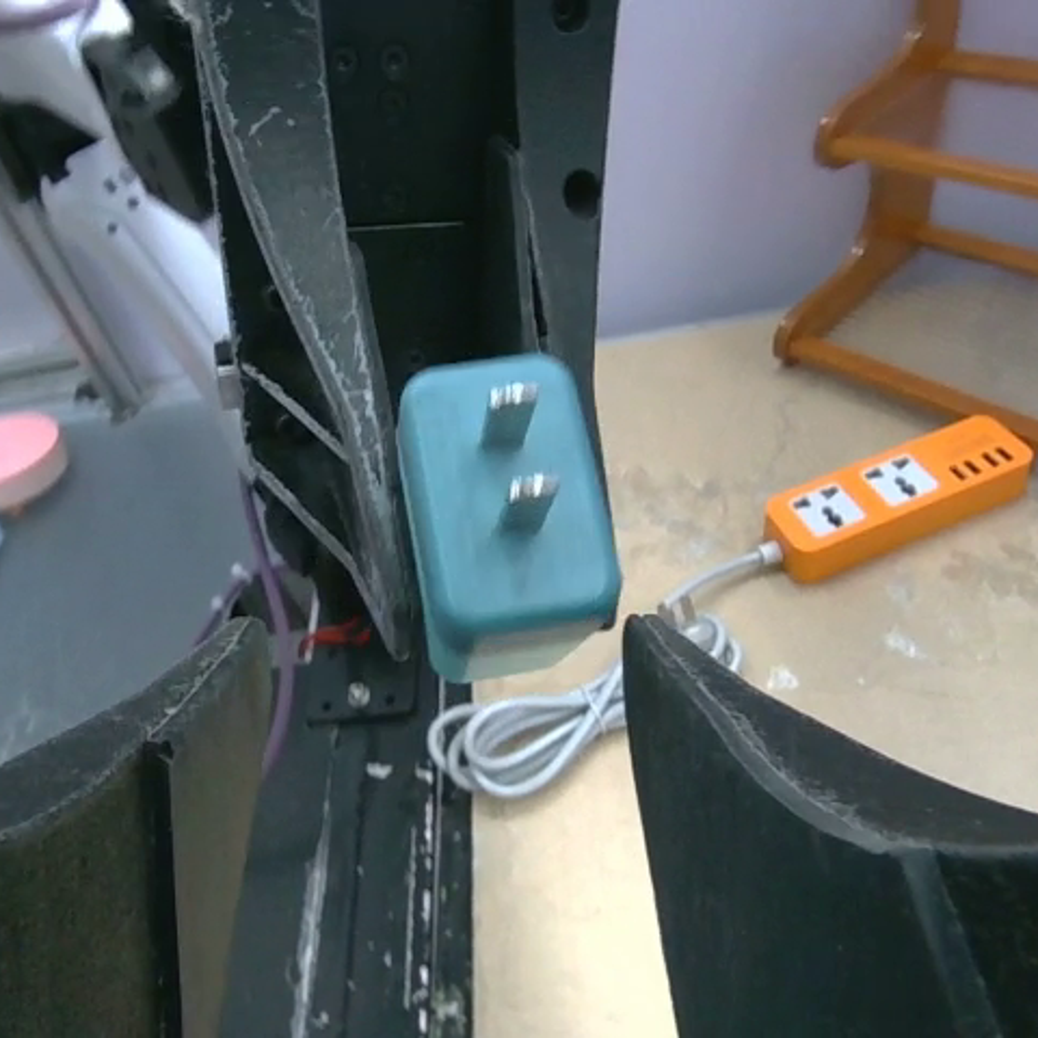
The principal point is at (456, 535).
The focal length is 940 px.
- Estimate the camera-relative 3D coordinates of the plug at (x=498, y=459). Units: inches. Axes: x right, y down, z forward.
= (0.2, -0.4, 5.3)
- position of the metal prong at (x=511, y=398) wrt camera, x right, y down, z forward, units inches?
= (0.3, -0.7, 5.1)
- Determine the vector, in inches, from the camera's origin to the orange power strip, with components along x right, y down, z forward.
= (11.5, -1.4, 22.1)
